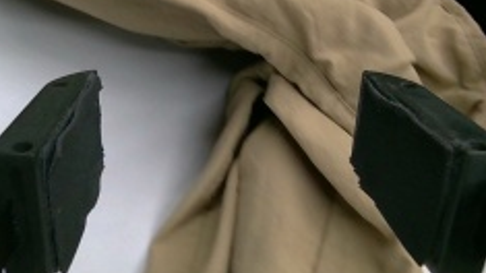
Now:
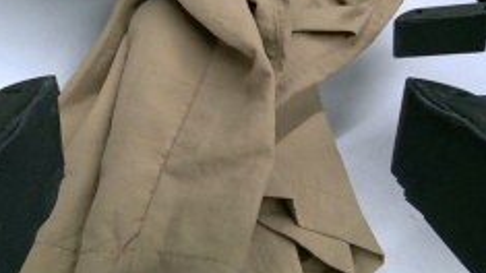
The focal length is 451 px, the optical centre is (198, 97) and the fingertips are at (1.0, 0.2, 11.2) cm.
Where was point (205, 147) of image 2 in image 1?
out of view
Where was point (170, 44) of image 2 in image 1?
[293, 195]
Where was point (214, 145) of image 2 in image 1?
out of view
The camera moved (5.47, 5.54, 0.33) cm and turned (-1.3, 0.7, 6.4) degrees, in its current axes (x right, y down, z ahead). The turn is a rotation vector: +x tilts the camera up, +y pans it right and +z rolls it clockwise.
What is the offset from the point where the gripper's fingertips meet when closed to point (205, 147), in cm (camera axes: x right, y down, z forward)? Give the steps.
In image 1: out of view, so can't triangulate
Estimated depth ≈ 16.2 cm
Right of the camera = (x − centre x) × depth / focal length = (205 − 198) × 16.2 / 451 = 0.3 cm
Down from the camera = (y − centre y) × depth / focal length = (147 − 97) × 16.2 / 451 = 1.8 cm
From the fingertips = (right, down, depth) − fingertips = (0.3, 1.8, 16.2) − (1.0, 0.2, 11.2) = (-0.7, 1.6, 5.0) cm
Is that point where the fingertips would close? no
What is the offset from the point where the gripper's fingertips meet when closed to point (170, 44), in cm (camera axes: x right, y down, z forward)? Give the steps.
In image 1: (293, 195)
Lens distortion: small
With the camera's turn undone = (293, 195) rotated by (1.3, -0.7, -6.4) degrees = (297, 173)
Disparity in y = 173 − 44 = 129 px
Pixels from centre = 173 − 97 = 76 px
Depth = (focal length × move down − pixels from centre × move ahead) / disparity = (451 × 5.54 − 76 × 0.33) / 129 = (2498.54 − 25.08) / 129 = 2473.46 / 129 = 19.2 cm
Right of the camera = (x − centre x) × depth / focal length = (170 − 198) × 19.2 / 451 = -1.2 cm
Down from the camera = (y − centre y) × depth / focal length = (44 − 97) × 19.2 / 451 = -2.3 cm
From the fingertips = (right, down, depth) − fingertips = (-1.2, -2.3, 19.2) − (1.0, 0.2, 11.2) = (-2.2, -2.5, 8.0) cm
Is that point where the fingertips would close? no
